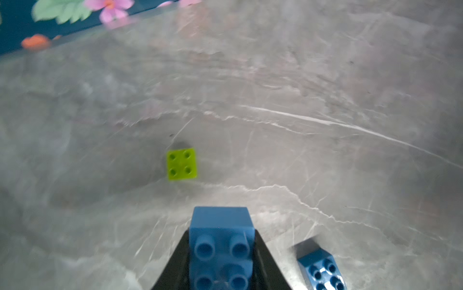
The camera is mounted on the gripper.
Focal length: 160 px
true width of the lime brick seen at (181,164):
32 mm
range to the lime brick seen at (181,164):
180 mm
